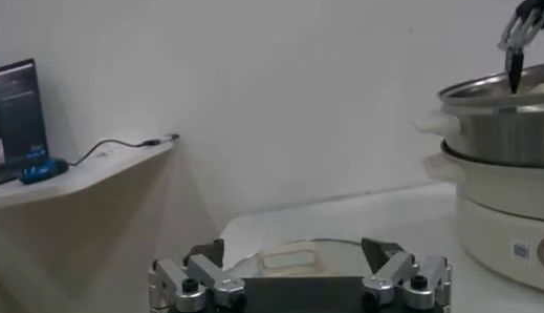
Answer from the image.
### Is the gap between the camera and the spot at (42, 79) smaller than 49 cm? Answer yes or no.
No

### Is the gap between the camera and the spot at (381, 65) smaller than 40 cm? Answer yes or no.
No

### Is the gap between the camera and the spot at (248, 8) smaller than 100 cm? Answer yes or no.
Yes

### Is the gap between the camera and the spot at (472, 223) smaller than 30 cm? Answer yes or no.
No

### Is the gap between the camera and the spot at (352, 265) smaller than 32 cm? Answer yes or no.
No

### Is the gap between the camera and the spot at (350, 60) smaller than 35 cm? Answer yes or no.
No

